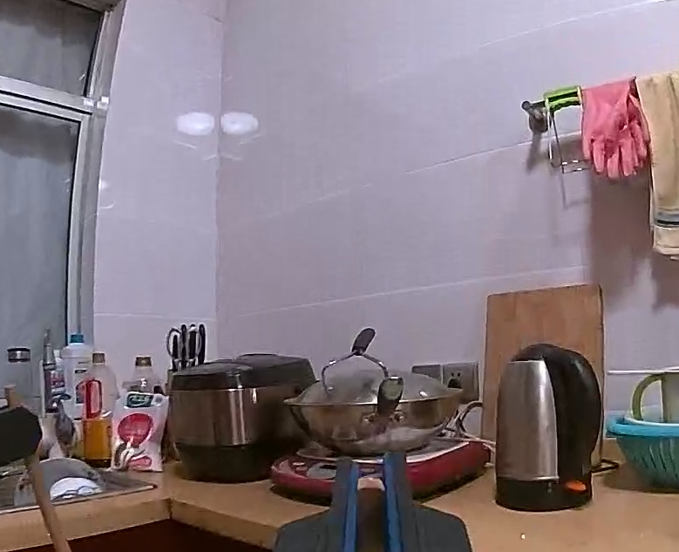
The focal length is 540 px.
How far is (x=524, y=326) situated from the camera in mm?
1052

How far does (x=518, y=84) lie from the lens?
3.777 feet

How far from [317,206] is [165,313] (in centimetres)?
57.6

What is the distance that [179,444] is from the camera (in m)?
1.014

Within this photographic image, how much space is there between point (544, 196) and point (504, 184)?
102mm

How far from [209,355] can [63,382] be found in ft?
1.837

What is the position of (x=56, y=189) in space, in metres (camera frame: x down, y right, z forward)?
(-0.304, -0.928, 1.570)

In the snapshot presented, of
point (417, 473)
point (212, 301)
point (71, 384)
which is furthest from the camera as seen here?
point (212, 301)

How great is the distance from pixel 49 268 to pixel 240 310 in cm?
63.8

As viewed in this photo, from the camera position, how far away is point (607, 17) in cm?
102.0

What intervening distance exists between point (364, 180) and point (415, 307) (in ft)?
1.231

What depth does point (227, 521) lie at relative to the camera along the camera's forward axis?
0.757 meters

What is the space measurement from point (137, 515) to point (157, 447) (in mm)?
325

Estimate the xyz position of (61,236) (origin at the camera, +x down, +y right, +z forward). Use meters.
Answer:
(-0.146, -0.891, 1.554)

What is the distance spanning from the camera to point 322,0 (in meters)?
1.612

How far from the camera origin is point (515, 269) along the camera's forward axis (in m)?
1.114

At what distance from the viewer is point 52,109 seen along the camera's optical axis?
149.7cm

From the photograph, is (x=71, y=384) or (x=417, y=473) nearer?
(x=417, y=473)

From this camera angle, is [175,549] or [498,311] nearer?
[175,549]

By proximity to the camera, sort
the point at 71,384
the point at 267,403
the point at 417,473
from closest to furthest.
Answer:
the point at 417,473 → the point at 267,403 → the point at 71,384

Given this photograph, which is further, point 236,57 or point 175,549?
point 236,57

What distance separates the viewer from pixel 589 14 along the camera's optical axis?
1048 mm

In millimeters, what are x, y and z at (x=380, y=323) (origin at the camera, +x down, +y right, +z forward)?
(116, 101, 1318)
